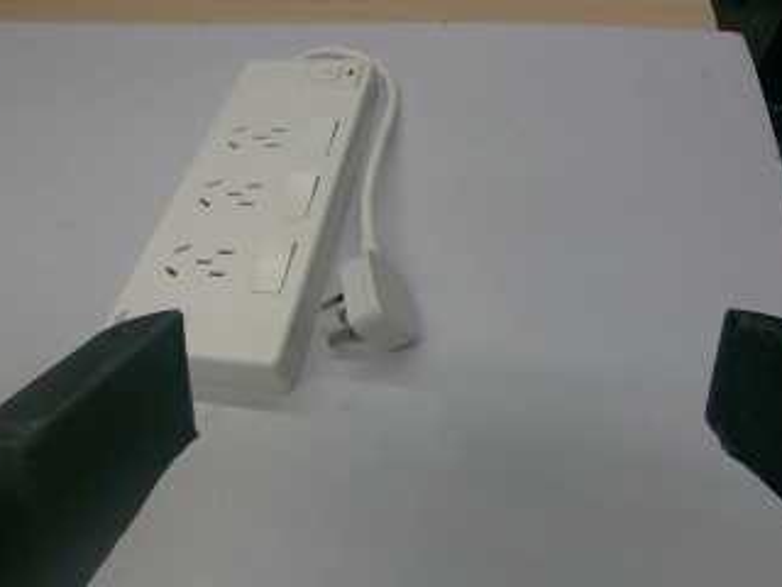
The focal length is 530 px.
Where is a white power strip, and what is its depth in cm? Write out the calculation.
Location: (248, 221)
Opposite edges: (178, 191), (337, 239)
Size in the image = √((337 - 178)² + (239 - 191)²) = 166 px
True size ≈ 8.9 cm
Distance from the camera = focal length · true size / size in the image = 530 · 8.9 / 166 = 28.4 cm
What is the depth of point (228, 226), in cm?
25.9
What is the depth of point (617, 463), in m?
0.202
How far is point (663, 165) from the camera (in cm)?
28.7
